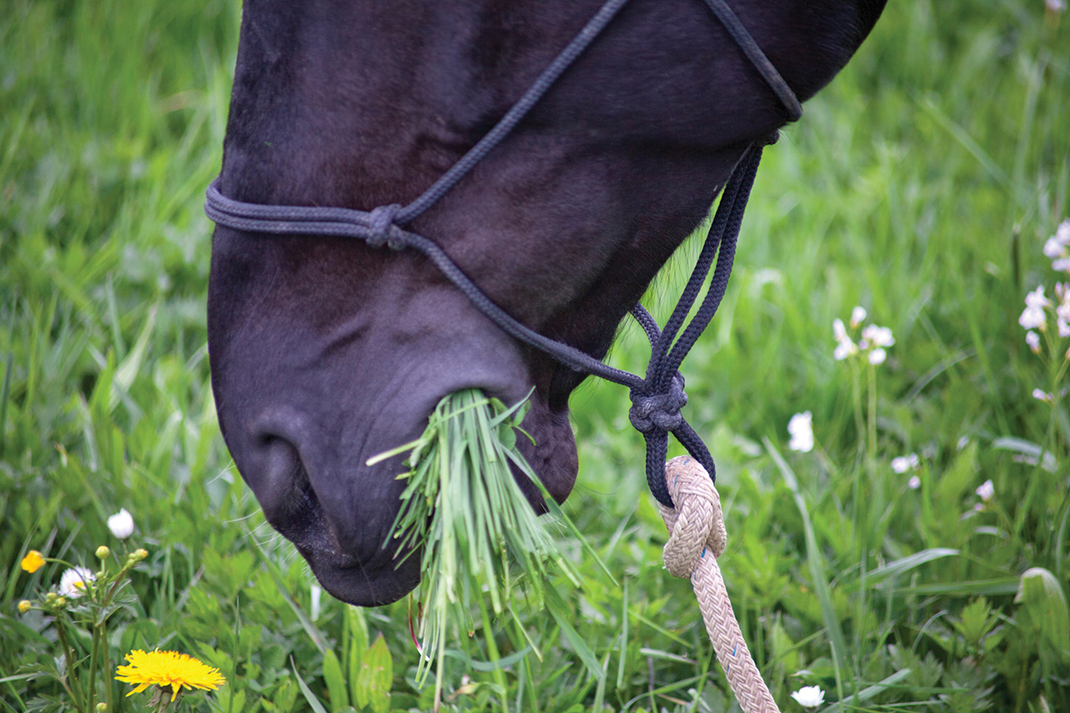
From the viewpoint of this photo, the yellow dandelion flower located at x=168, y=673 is 0.54 m away.
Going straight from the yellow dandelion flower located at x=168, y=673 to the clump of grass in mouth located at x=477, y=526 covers 0.15 m.
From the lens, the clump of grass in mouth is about 0.52 m away.
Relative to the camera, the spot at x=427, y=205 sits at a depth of 0.53 m.
